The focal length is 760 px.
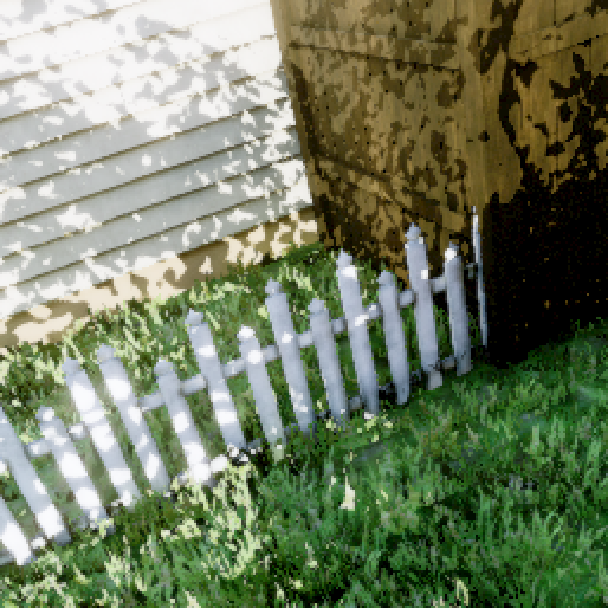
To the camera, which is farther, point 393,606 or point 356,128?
point 356,128

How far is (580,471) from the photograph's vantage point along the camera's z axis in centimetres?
383

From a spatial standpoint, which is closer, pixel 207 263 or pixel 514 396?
pixel 514 396

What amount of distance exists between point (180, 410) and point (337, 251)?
3385 mm

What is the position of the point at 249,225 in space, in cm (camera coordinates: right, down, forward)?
(-51, -67, 740)

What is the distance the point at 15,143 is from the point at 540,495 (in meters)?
4.88

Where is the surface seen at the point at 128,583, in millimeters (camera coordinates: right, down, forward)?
(-929, 1491, 3822)

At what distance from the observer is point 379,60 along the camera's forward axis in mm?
5481

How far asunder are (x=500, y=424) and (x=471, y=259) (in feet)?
3.95

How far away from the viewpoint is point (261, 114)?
7.13 metres

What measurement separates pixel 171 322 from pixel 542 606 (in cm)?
424

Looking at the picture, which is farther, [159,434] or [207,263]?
[207,263]

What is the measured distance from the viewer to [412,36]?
5.00 metres

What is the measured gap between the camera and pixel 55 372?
6.30 metres

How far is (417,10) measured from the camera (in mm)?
4854

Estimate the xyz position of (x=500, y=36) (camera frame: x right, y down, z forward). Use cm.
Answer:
(102, -133, 423)

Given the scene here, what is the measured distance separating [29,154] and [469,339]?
387cm

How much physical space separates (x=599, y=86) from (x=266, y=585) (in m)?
3.42

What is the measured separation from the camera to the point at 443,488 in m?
4.14

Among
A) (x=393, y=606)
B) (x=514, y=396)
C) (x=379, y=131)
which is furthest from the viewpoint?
(x=379, y=131)

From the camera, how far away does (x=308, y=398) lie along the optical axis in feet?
15.3

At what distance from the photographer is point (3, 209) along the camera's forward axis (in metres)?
6.49

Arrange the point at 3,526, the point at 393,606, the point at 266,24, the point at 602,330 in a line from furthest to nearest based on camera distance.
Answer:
the point at 266,24 → the point at 602,330 → the point at 3,526 → the point at 393,606
